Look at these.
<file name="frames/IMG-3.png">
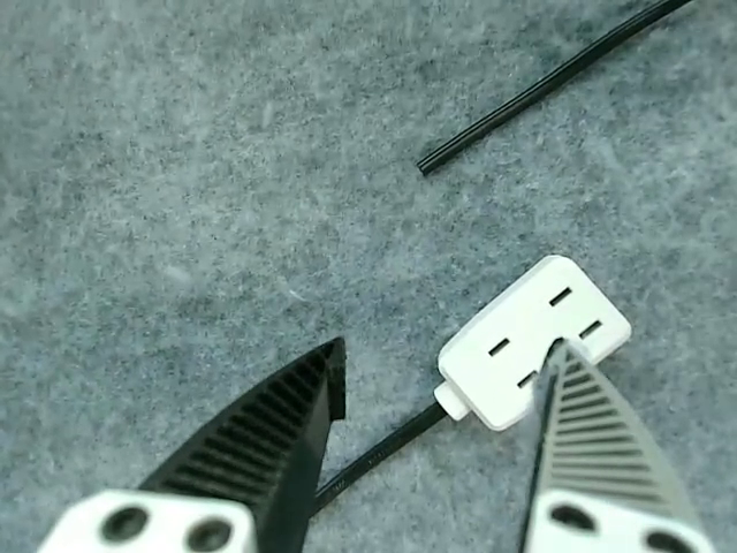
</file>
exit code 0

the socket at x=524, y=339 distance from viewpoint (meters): 0.142
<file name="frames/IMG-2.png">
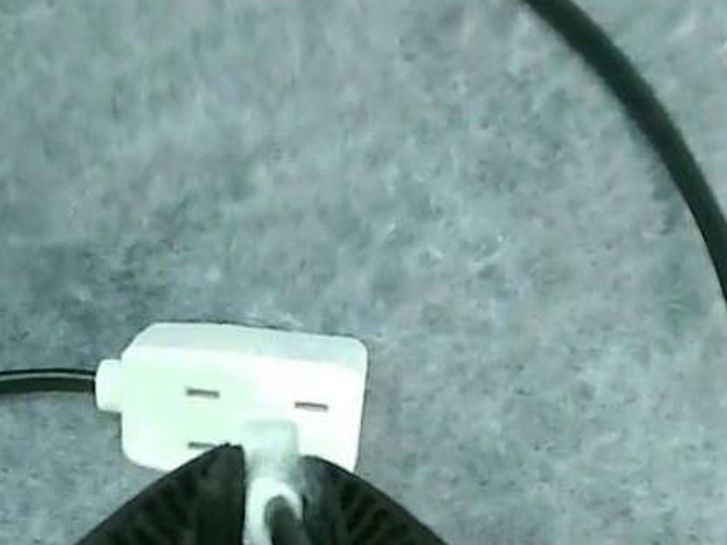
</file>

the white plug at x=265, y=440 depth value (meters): 0.137
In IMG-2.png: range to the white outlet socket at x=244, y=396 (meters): 0.148
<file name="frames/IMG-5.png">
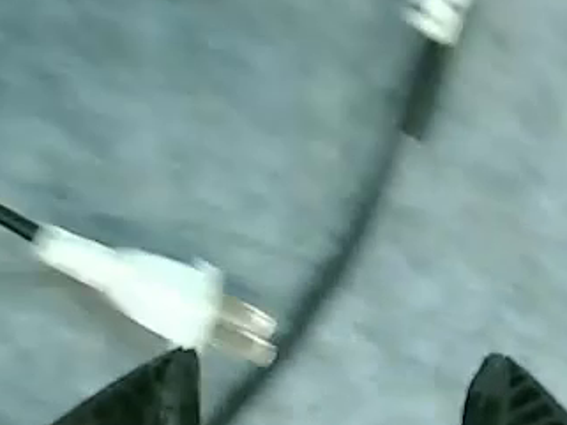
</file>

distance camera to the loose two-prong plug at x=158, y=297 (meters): 0.170
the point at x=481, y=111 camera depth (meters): 0.180
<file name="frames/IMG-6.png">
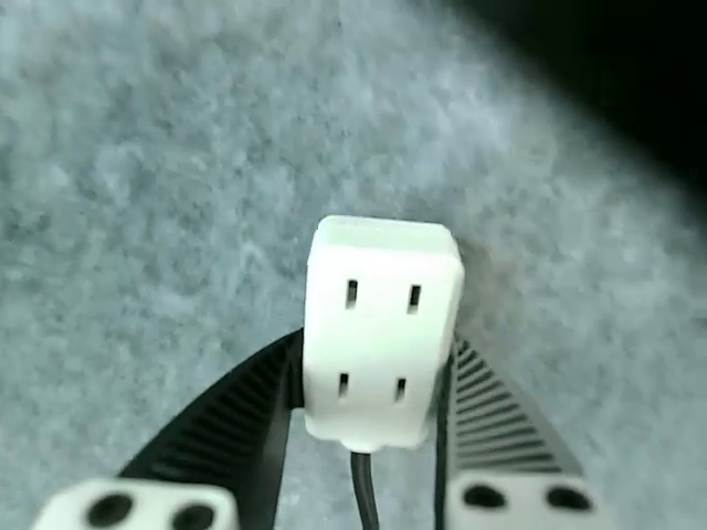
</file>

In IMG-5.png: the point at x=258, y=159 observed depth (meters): 0.179
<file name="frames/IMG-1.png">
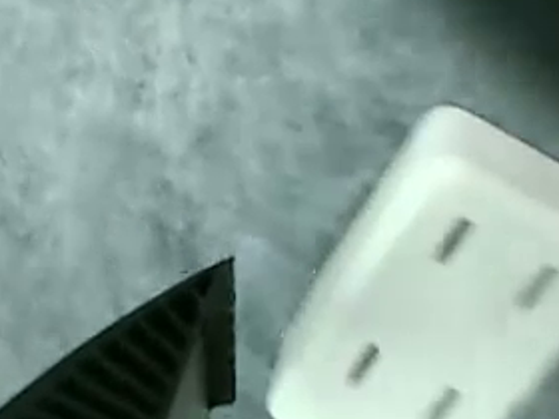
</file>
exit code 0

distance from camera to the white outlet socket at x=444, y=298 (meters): 0.112
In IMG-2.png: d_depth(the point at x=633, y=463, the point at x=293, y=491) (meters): 0.042
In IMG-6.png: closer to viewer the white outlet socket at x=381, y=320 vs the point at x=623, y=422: white outlet socket at x=381, y=320
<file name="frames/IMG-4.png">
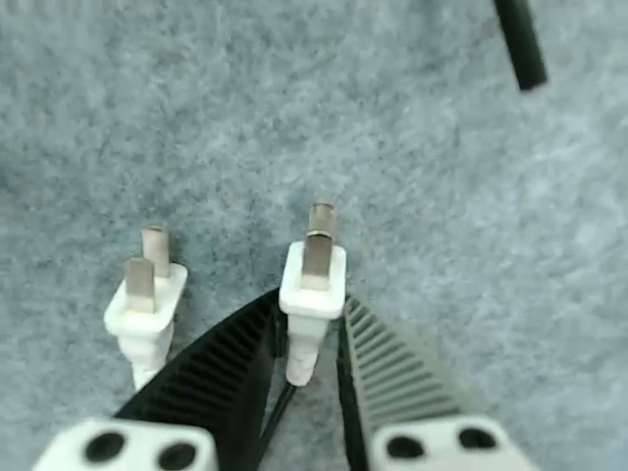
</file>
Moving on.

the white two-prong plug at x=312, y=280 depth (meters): 0.112
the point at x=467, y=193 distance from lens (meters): 0.132
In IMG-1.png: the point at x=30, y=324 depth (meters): 0.148
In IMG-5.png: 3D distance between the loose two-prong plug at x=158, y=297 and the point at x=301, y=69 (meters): 0.059
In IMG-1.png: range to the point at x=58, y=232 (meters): 0.140
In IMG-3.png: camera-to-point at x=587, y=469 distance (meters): 0.085
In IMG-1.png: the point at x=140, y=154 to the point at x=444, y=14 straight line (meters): 0.048
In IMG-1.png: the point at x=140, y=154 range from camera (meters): 0.132
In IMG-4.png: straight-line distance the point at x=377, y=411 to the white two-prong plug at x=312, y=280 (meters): 0.038
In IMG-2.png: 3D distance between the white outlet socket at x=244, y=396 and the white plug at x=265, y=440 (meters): 0.014
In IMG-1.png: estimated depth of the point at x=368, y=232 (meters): 0.116
